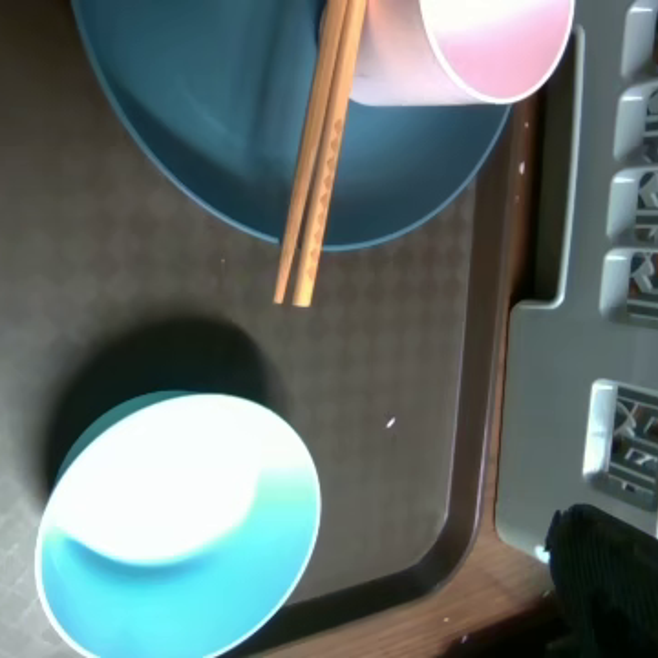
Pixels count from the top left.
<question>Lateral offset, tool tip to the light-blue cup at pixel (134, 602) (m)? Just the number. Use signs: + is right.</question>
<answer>-0.058</answer>
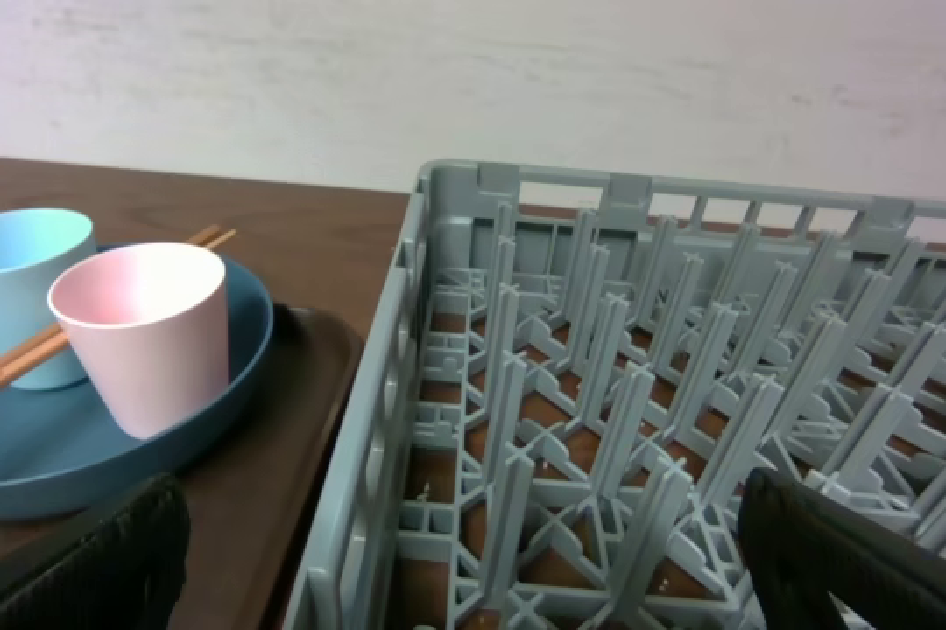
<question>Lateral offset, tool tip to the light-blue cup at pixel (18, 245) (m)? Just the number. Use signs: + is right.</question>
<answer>-0.243</answer>
